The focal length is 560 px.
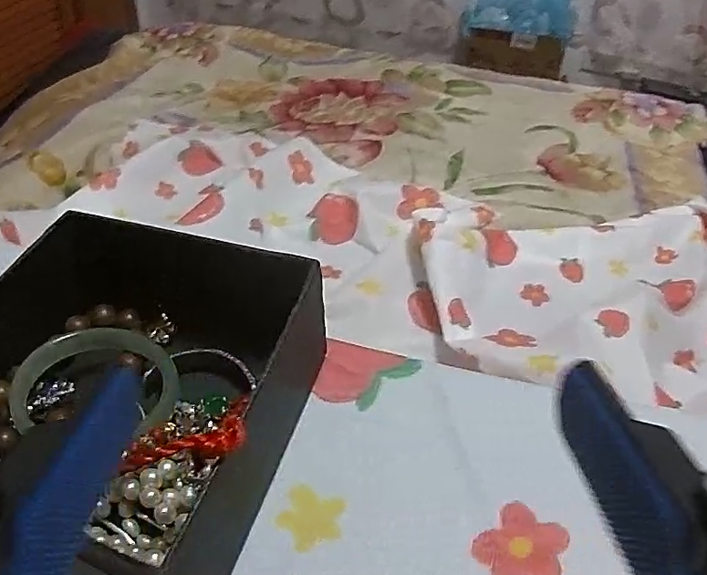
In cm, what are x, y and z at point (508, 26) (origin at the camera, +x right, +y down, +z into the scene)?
(49.8, -81.3, 159.7)

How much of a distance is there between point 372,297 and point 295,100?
0.610 m

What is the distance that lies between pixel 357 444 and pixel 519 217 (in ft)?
2.073

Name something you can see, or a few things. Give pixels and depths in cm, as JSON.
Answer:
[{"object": "white strawberry-print sheet", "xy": [535, 479], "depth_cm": 20.3}]

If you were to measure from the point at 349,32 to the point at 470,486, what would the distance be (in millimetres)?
1984

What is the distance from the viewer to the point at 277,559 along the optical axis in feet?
0.600

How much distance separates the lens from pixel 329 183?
0.816 m

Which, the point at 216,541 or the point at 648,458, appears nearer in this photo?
the point at 648,458

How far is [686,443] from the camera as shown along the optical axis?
0.678ft

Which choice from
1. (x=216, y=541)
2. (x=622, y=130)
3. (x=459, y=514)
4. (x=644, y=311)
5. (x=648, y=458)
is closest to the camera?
(x=648, y=458)

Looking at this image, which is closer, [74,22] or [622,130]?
[622,130]

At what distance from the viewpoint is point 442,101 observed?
106.1 centimetres

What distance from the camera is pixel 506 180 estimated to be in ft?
2.893

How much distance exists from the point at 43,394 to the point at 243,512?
0.326 ft

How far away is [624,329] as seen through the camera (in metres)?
0.513

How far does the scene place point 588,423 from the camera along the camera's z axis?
0.094 meters

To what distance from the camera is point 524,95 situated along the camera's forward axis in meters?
1.078

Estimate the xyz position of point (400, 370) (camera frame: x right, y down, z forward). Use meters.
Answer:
(0.020, 0.036, 0.245)
